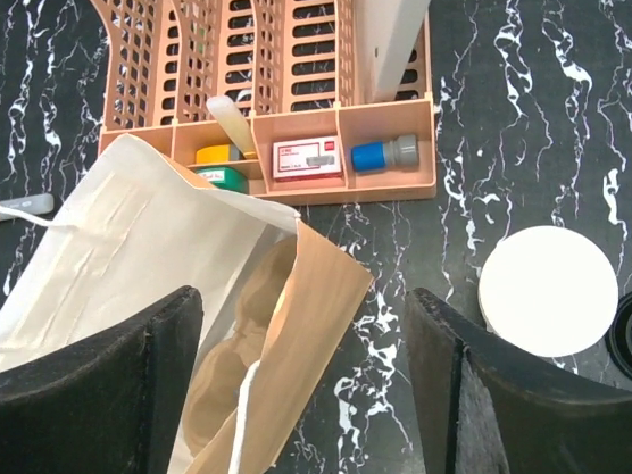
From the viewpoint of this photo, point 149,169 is 11.5 inches away.
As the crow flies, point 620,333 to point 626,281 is 2.0 inches.
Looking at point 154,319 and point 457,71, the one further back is point 457,71.
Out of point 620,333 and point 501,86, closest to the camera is point 620,333.
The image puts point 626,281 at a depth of 17.0 inches.
